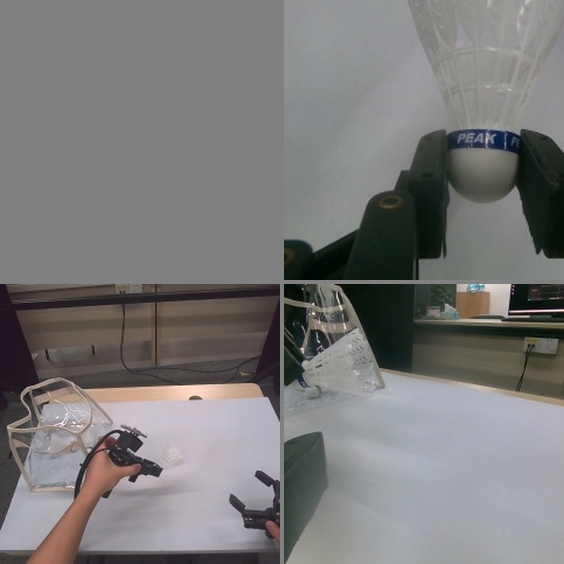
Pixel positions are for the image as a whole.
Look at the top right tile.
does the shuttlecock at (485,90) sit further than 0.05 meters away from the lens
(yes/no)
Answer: yes
